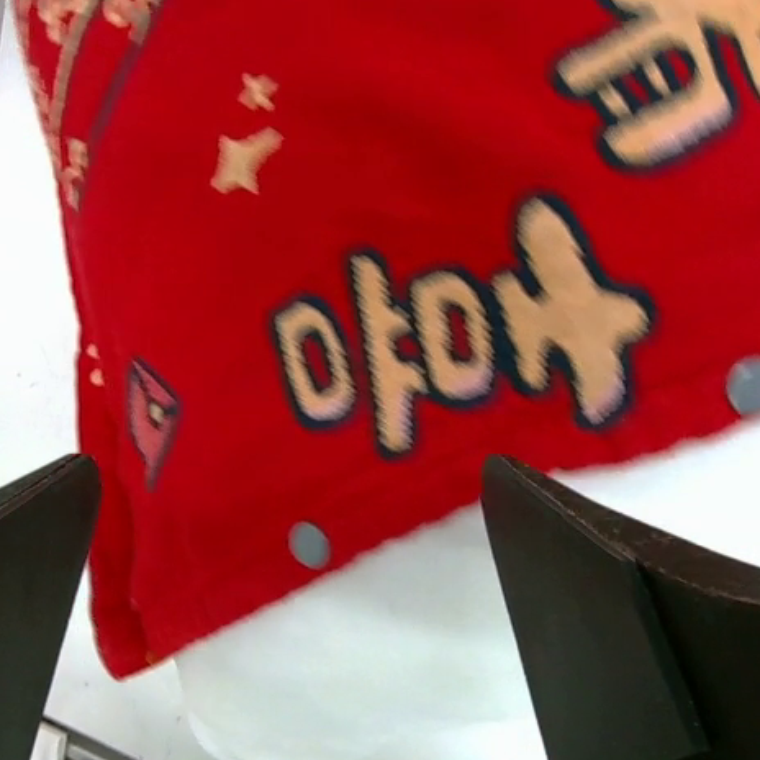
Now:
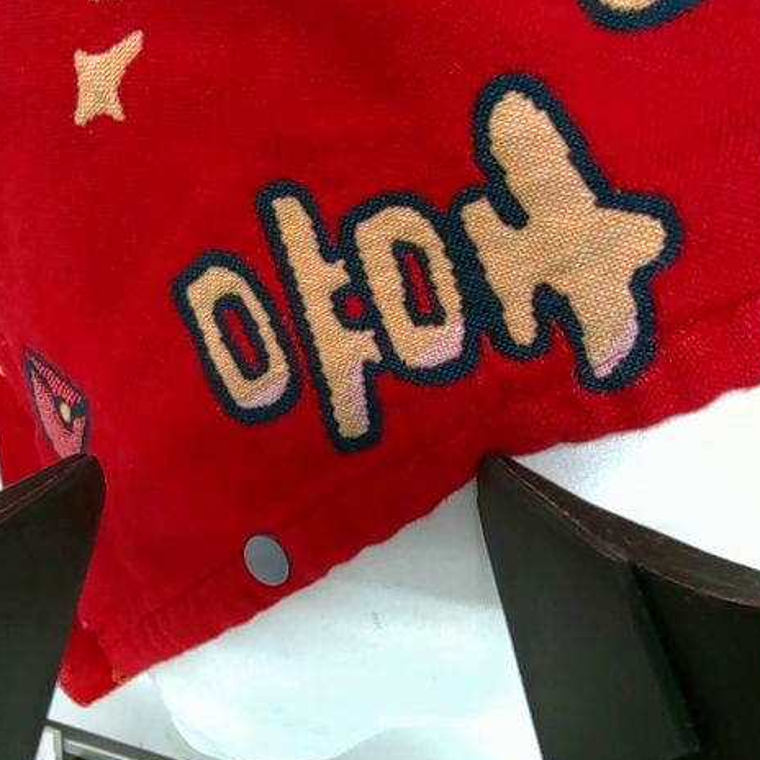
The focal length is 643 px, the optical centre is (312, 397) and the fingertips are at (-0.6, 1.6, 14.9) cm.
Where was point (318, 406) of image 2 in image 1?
[368, 419]
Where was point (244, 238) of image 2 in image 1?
[330, 287]
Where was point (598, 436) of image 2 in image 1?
[584, 465]
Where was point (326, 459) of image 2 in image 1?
[369, 462]
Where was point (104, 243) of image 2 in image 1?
[219, 279]
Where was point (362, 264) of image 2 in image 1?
[418, 315]
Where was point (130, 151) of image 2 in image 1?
[252, 214]
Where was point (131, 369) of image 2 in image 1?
[223, 379]
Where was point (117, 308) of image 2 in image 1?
[220, 330]
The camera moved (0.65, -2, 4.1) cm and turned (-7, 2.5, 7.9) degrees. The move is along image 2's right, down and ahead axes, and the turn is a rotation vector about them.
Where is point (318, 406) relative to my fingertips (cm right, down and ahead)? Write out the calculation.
Match in image 1: (368, 419)
Lens distortion: small
With the camera's turn undone = (368, 419) rotated by (7, -2.5, -7.9) degrees = (337, 335)
Disparity in y = 335 - 406 = -71 px
Pixels from centre = 335 - 397 = -62 px
Depth = (focal length * move down - pixels from centre * move ahead) / disparity = (643 * (-2) - (-62) * 4.1) / (-71) = (-1286 - (-254.2)) / (-71) = -1031.8 / (-71) = 14.5 cm
Right of the camera = (x - centre x) * depth / focal length = (318 - 312) * 14.5 / 643 = 0.1 cm
Down from the camera = (y - centre y) * depth / focal length = (406 - 397) * 14.5 / 643 = 0.2 cm
Offset = (right, down, depth) - fingertips = (0.1, 0.2, 14.5) - (-0.6, 1.6, 14.9) = (0.7, -1.4, -0.4) cm
Between the fingers? maybe
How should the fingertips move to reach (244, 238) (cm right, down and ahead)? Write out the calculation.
Match in image 1: (330, 287)
Lens distortion: small
With the camera's turn undone = (330, 287) rotated by (7, -2.5, -7.9) degrees = (281, 205)
Disparity in x = 281 - 244 = 37 px
Pixels from centre = 281 - 312 = -31 px
Depth = (focal length * move right - pixels from centre * move ahead) / disparity = (643 * 0.65 - (-31) * 4.1) / 37 = (417.95 - (-127.1)) / 37 = 545.05 / 37 = 14.7 cm
Right of the camera = (x - centre x) * depth / focal length = (244 - 312) * 14.7 / 643 = -1.6 cm
Down from the camera = (y - centre y) * depth / focal length = (238 - 397) * 14.7 / 643 = -3.6 cm
Offset = (right, down, depth) - fingertips = (-1.6, -3.6, 14.7) - (-0.6, 1.6, 14.9) = (-1.0, -5.2, -0.2) cm
Between the fingers? no
